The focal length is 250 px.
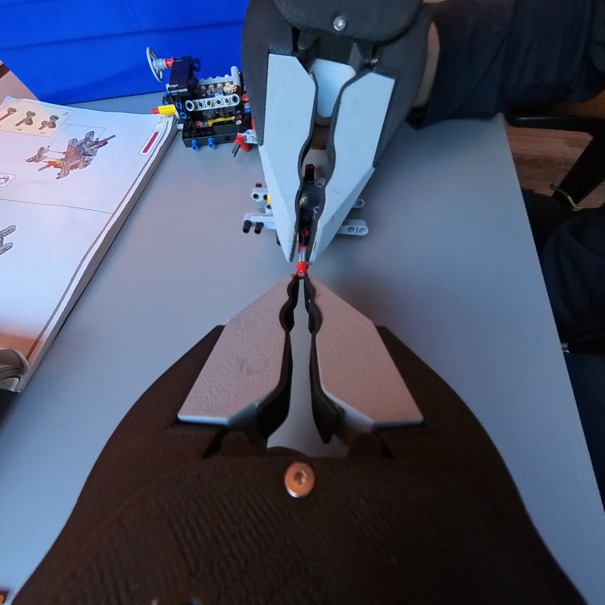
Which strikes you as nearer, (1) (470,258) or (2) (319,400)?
(2) (319,400)

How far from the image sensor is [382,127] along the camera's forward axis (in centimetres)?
13.3

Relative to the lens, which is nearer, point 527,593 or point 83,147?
point 527,593

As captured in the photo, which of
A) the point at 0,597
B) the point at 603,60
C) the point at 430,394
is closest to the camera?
the point at 430,394

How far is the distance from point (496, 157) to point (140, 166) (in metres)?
0.331

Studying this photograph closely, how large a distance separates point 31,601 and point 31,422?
0.537ft

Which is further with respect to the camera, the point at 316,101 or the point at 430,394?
the point at 316,101

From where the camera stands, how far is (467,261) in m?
0.192

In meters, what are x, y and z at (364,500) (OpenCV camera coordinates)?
(0.011, 0.037, 0.047)

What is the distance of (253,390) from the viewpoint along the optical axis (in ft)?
0.235

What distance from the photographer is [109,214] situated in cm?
20.9

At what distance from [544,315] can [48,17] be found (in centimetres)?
46.7

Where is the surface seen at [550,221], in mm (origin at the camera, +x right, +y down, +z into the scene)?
(311, -101, 319)

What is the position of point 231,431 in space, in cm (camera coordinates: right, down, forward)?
(-1.8, 3.2, 6.3)

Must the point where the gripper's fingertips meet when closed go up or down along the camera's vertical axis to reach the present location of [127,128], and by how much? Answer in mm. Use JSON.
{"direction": "up", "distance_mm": 161}

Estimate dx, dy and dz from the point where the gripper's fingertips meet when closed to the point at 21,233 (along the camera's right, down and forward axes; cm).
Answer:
(-22.3, -4.0, 4.9)

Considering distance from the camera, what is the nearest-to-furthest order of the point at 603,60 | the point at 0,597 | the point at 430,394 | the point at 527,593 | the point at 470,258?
the point at 527,593 → the point at 430,394 → the point at 0,597 → the point at 470,258 → the point at 603,60

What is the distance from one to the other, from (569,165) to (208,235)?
1.731m

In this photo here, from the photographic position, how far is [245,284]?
187mm

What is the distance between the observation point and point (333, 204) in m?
0.141

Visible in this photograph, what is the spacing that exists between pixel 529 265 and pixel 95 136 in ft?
1.327

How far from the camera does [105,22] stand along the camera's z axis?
0.230m

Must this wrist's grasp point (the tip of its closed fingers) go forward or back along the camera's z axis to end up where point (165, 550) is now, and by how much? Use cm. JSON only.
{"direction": "back", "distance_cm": 11.1}

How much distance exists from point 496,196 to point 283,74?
0.654 feet

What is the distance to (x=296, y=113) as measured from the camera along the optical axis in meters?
0.131

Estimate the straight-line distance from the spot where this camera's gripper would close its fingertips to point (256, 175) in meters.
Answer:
0.136

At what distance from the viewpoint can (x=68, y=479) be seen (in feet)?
0.453
